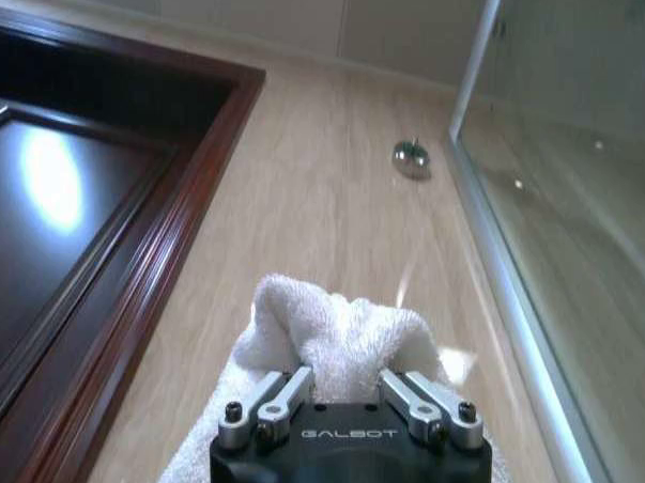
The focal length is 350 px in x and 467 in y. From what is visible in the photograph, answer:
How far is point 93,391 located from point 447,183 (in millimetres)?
716

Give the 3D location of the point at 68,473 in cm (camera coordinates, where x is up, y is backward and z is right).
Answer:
(-15.7, -30.4, -22.8)

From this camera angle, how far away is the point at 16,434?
42.0cm

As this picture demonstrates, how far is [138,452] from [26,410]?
0.721 feet

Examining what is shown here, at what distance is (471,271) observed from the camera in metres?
0.60

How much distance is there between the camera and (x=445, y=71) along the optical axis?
1147mm

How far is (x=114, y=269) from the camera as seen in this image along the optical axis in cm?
60.8

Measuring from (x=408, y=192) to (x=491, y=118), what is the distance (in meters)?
0.23

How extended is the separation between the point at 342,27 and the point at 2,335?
1.02 m

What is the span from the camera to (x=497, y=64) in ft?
2.50

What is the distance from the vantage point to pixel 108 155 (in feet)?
2.72

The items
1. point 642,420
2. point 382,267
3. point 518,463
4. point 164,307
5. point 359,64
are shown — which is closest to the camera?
point 642,420

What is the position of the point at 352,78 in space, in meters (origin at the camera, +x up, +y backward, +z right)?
(0.390, -1.117, 0.096)

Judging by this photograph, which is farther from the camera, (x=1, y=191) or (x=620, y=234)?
(x=1, y=191)

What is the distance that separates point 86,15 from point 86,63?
0.879 ft

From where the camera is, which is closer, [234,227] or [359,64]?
[234,227]

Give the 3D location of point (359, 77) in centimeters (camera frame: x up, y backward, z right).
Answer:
(39.6, -112.7, 12.1)

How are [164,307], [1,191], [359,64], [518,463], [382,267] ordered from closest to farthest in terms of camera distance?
[518,463], [164,307], [382,267], [1,191], [359,64]

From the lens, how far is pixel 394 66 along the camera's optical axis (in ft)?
3.79

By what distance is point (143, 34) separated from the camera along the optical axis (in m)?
1.06

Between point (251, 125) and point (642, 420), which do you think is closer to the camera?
point (642, 420)

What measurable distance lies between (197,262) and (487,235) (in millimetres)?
506

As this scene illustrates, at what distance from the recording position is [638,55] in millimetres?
432
